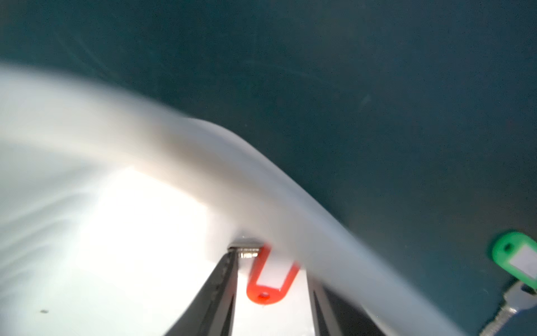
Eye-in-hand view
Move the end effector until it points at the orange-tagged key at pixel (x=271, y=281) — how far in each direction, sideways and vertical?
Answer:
Right 0.1 in; down 0.1 in.
